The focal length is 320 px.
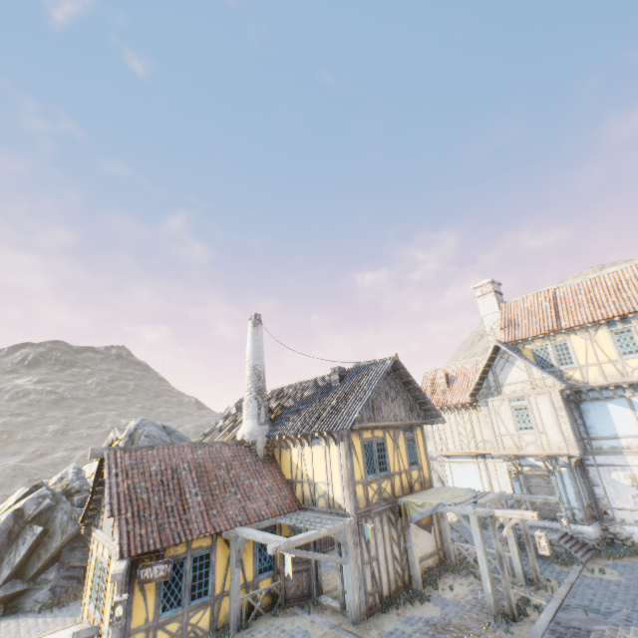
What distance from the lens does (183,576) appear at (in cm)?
995

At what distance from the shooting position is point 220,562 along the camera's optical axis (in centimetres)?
1077

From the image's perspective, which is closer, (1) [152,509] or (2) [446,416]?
(1) [152,509]

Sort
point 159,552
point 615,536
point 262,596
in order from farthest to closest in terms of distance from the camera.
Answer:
1. point 615,536
2. point 262,596
3. point 159,552

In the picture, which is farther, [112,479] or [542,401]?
[542,401]

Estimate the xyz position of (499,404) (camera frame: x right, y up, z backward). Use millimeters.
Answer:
(10156, -4784, -17906)

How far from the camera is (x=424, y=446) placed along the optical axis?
50.8 ft

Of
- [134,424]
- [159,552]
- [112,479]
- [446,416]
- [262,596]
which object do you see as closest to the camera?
[159,552]

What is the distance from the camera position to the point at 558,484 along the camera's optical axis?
50.8 feet

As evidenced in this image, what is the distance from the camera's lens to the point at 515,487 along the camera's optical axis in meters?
16.9

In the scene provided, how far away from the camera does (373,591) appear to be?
10.9 m

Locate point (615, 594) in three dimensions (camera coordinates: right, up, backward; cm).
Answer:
(990, -920, -1065)

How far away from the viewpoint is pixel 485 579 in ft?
33.8

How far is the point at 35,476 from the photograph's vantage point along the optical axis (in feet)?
136

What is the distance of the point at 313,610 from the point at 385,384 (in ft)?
28.0

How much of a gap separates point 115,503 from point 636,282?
78.3 feet

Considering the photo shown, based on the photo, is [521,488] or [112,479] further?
[521,488]

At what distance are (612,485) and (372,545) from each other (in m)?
12.1

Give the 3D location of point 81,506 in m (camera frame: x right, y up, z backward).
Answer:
(-11.79, -9.32, -15.82)

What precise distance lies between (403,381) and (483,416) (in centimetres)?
699

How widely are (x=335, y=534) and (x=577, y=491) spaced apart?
40.3 ft

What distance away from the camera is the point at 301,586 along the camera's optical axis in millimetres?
11766

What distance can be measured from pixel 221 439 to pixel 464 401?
14954mm
